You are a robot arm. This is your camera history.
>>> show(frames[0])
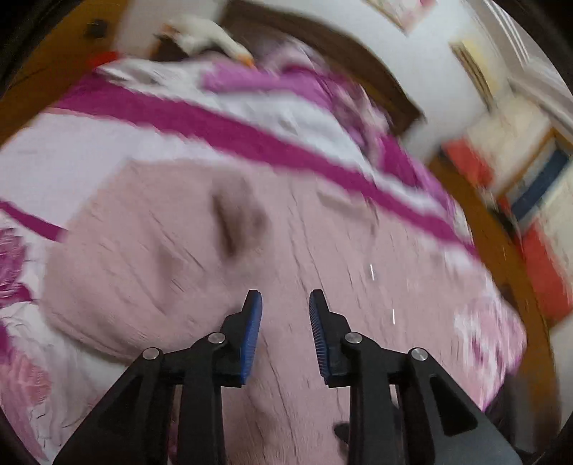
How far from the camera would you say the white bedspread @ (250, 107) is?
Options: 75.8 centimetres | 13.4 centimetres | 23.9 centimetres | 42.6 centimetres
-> 42.6 centimetres
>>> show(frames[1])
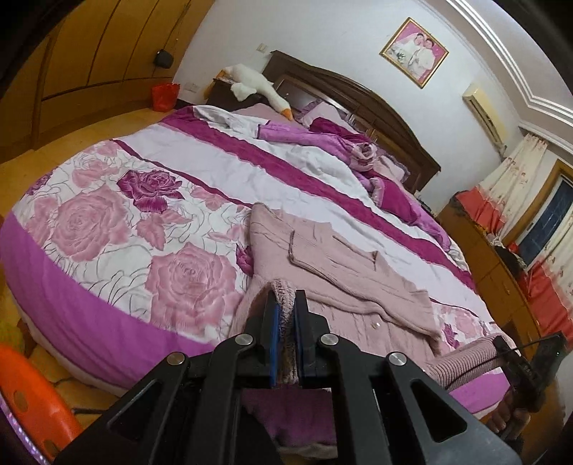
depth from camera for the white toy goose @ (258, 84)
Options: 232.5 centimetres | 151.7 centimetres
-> 151.7 centimetres
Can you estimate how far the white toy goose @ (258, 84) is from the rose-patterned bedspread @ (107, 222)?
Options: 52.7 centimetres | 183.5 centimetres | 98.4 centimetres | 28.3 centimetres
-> 183.5 centimetres
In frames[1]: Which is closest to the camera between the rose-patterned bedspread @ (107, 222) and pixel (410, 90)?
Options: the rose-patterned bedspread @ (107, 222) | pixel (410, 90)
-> the rose-patterned bedspread @ (107, 222)
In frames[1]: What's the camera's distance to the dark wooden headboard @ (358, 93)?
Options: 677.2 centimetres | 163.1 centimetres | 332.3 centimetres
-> 163.1 centimetres
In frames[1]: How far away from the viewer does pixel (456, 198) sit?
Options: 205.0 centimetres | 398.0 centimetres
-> 205.0 centimetres
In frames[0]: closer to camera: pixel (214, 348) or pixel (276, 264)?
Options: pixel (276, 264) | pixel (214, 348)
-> pixel (214, 348)
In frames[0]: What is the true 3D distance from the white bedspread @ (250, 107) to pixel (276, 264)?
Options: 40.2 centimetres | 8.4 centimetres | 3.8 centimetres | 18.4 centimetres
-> 40.2 centimetres
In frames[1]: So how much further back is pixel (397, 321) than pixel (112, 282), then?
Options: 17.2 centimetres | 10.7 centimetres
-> 17.2 centimetres
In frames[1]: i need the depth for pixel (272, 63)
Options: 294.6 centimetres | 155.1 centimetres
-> 155.1 centimetres
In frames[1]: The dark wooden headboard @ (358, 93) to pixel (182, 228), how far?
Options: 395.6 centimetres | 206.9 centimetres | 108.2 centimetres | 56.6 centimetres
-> 206.9 centimetres
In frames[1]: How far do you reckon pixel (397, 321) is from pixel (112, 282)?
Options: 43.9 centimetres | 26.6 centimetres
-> 43.9 centimetres
